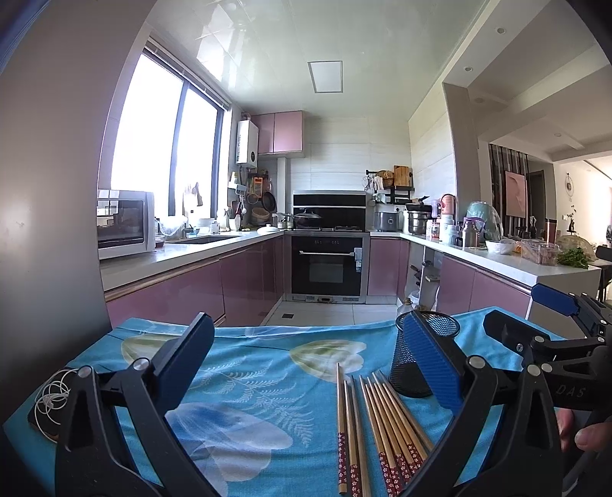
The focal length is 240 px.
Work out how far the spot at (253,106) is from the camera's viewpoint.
2.41 meters
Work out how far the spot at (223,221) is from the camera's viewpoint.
2.30 meters
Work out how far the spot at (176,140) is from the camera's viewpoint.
1.56 meters
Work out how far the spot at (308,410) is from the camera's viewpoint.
0.24 meters
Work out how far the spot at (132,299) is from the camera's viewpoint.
0.54 meters
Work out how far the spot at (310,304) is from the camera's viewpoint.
2.51 meters
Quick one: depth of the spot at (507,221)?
2.66 meters
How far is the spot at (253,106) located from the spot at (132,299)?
2.63 meters
